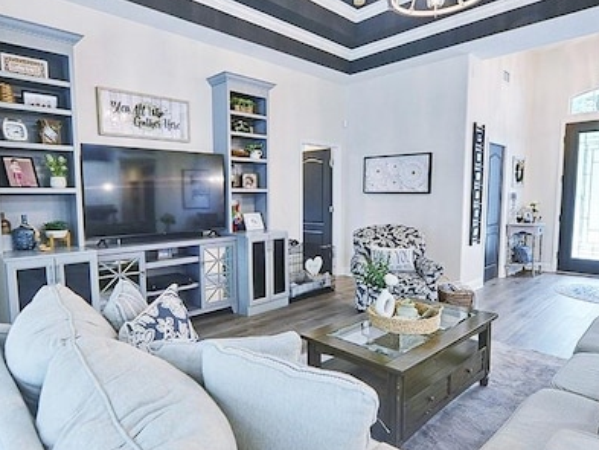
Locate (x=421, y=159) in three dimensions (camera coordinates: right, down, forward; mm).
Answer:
(1635, -877, 5463)

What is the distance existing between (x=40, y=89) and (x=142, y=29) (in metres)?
1.19

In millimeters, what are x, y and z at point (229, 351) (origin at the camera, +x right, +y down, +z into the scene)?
(-177, 318, 994)

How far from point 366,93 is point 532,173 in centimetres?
323

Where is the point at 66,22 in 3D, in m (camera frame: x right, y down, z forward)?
(-2.02, -1.74, 3.44)

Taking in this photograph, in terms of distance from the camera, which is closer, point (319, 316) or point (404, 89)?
point (319, 316)

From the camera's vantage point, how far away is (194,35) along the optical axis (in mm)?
4197

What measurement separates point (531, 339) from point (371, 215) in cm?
290

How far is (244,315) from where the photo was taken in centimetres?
426

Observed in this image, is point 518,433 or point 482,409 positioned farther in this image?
point 482,409

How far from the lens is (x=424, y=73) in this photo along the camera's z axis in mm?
5338

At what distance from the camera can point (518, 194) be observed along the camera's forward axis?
6823 millimetres

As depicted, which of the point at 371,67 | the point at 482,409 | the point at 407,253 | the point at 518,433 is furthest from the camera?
the point at 371,67

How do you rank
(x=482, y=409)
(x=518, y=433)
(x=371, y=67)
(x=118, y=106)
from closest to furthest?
(x=518, y=433)
(x=482, y=409)
(x=118, y=106)
(x=371, y=67)

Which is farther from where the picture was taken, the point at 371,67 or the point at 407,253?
the point at 371,67

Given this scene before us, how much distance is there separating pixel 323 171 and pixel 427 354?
4.45 metres

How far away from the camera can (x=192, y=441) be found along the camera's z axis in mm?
702

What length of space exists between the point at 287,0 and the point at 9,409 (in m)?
4.34

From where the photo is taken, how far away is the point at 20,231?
9.96ft

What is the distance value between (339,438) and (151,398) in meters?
0.42

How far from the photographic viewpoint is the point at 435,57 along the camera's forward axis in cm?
504

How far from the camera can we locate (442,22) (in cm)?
462

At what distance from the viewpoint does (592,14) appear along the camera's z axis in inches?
149
